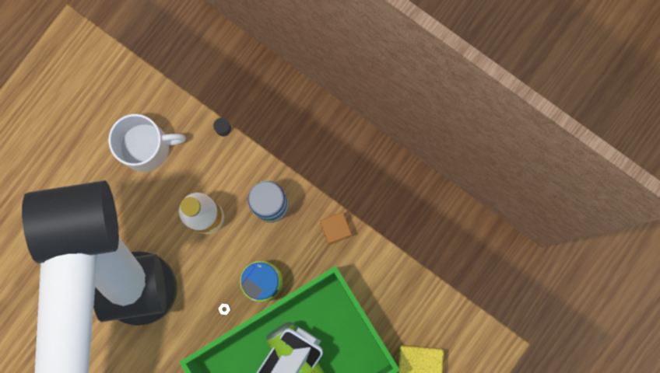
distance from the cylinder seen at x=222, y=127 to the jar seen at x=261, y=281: 1 ft.
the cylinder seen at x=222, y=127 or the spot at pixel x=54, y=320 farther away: The cylinder seen at x=222, y=127.
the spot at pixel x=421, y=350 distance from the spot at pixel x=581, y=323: 3 ft.
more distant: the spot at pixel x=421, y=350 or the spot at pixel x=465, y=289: The spot at pixel x=465, y=289.
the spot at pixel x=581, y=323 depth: 9 ft.
